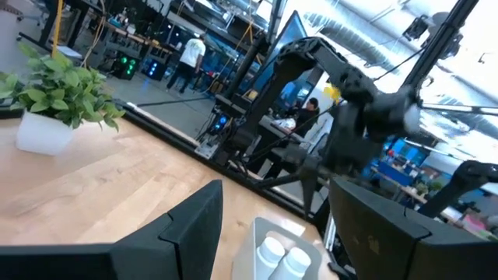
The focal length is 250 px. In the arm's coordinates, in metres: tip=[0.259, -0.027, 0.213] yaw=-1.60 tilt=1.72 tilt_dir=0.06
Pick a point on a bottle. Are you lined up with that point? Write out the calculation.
Bottle: pixel (270, 252)
Spot straight below the gripper: below the image
Error right in the image ≈ 0.110 m
Error up in the image ≈ 0.233 m
Image right, in the arm's axes = (cos(yaw), sin(yaw)) = (cos(-1.60), sin(-1.60)) = (-0.029, -1.000)
Image up, in the arm's axes = (-sin(yaw), cos(yaw)) = (1.000, -0.029)
Move = error right · image right + error up · image up = 0.110 · (-0.029, -1.000) + 0.233 · (1.000, -0.029) = (0.230, -0.117) m
Target = tip + move = (0.259, -0.027) + (0.230, -0.117) = (0.489, -0.144) m
Length of the move = √(0.230² + (-0.117)²) = 0.258 m
Lined up (within 0.02 m)? 0.258 ≥ 0.02, so no
